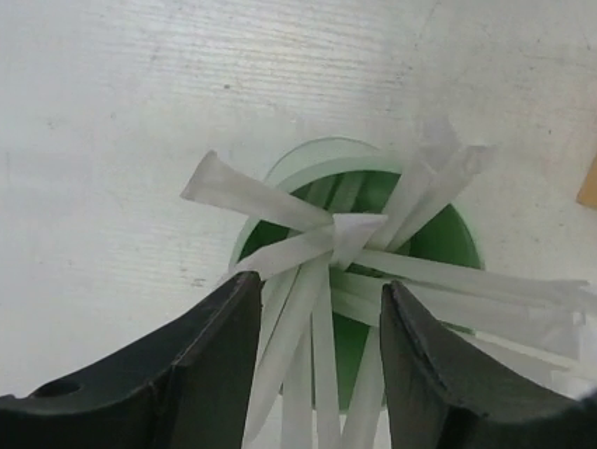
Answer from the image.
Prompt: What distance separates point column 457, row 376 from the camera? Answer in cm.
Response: Approximately 8.0 cm

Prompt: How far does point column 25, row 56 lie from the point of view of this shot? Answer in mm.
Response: Approximately 352 mm

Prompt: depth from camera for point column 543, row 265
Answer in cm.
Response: Approximately 37.7 cm

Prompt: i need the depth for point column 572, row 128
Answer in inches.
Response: Approximately 14.0 in

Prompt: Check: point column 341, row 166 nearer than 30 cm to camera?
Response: Yep

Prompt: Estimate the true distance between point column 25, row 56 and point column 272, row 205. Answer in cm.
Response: Approximately 24.6 cm

